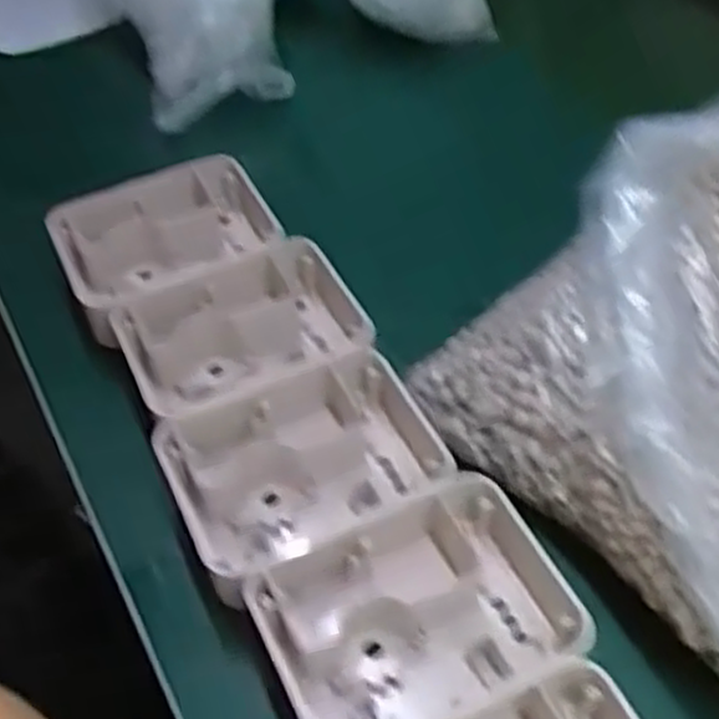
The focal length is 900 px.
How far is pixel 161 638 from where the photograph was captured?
1.440 feet

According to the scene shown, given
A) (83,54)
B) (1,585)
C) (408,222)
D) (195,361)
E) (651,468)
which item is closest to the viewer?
(651,468)

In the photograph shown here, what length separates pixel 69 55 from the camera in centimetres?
73.9

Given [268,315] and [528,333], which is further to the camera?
[268,315]

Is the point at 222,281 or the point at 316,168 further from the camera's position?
the point at 316,168

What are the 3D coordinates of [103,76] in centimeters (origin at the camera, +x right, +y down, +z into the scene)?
(-20.1, -22.1, 72.1)

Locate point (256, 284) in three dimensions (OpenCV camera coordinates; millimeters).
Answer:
(-59, -43, 522)

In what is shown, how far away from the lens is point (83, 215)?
1.824ft

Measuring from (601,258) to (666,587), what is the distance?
14.7cm

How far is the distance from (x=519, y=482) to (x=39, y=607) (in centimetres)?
38.0

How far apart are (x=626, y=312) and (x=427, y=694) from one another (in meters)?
0.19

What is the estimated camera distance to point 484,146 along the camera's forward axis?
88.2 cm

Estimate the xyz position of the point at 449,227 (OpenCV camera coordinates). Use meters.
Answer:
(0.094, -0.138, 0.960)

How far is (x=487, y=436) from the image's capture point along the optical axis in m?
0.46

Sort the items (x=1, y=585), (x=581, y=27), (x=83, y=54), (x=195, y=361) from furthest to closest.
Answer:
(x=581, y=27)
(x=83, y=54)
(x=1, y=585)
(x=195, y=361)

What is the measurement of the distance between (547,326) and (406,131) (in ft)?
1.54

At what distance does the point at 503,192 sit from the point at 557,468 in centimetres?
55.6

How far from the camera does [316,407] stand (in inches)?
19.24

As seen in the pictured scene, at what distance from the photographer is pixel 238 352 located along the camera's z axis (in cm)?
52.1

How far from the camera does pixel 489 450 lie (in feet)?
1.49

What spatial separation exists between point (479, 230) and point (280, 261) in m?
0.47

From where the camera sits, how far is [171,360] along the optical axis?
503 millimetres

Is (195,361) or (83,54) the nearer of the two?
(195,361)
